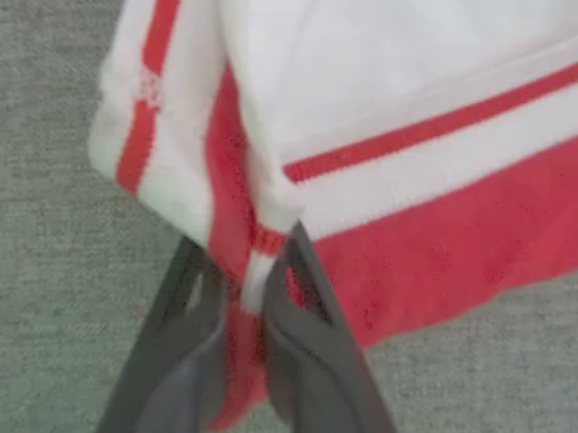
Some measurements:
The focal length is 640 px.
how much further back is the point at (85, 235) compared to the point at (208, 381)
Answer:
0.040 m
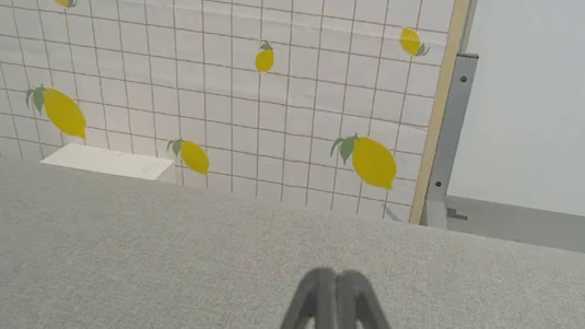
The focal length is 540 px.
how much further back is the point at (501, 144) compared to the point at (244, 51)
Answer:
0.147 m
